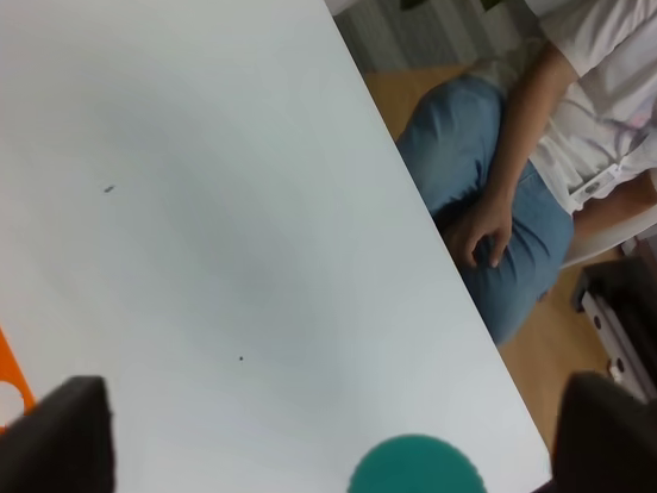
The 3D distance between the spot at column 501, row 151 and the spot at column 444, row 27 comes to 1.313 m.
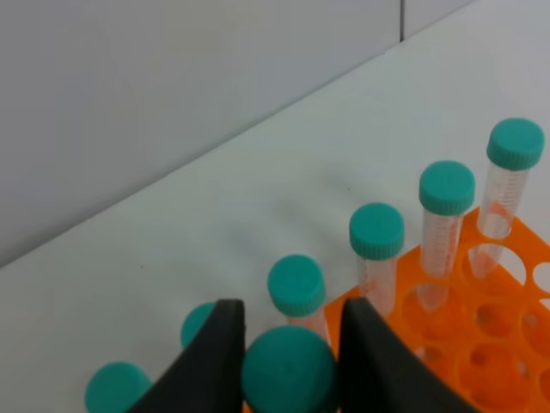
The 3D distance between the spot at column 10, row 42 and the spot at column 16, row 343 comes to 0.173 m.
